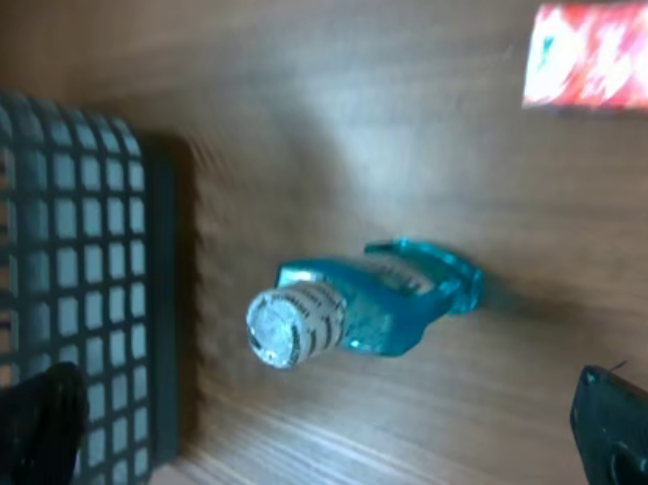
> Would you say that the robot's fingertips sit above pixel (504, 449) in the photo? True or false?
True
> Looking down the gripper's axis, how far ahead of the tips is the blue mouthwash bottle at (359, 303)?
About 11.2 centimeters
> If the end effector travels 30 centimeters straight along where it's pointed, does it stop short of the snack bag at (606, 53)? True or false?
False
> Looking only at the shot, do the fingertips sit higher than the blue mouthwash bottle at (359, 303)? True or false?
False
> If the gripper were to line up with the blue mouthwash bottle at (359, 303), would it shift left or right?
Right
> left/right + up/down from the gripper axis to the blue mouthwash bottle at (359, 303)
1.3 centimeters to the right, then 6.1 centimeters down
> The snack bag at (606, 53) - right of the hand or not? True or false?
True
